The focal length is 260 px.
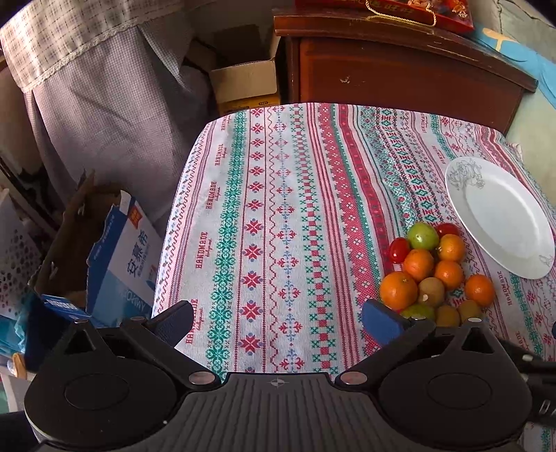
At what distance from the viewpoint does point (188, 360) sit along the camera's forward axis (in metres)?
0.068

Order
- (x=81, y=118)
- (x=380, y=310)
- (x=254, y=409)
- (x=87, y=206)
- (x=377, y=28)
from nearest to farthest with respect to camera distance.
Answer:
(x=254, y=409) → (x=380, y=310) → (x=377, y=28) → (x=81, y=118) → (x=87, y=206)

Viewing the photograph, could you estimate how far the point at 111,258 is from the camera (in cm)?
35.1

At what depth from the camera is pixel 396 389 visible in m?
0.052

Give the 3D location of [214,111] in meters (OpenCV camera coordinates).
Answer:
(-0.131, -0.257, 0.464)

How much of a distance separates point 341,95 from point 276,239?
0.247 metres

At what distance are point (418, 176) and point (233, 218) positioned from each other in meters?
0.231

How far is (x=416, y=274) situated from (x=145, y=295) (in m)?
0.468

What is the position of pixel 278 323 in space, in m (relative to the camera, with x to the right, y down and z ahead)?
(-0.001, 0.067, 0.200)

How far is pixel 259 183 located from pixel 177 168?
0.260 metres

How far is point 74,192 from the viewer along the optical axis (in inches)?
15.62

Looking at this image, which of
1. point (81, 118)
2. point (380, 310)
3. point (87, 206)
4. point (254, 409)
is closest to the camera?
point (254, 409)

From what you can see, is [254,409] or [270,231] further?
[270,231]

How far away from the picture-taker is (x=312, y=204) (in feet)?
0.871

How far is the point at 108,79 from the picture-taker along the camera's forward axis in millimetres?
290

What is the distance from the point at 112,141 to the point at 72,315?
31.0 centimetres

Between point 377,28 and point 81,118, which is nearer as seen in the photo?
point 377,28

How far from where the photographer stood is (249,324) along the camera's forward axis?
0.199 meters

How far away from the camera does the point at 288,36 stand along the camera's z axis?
25.3cm

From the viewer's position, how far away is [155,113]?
1.209 ft

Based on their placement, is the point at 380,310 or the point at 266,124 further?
the point at 266,124

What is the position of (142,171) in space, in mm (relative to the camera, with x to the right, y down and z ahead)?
(-266, -131, 441)

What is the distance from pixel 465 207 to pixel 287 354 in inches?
10.09
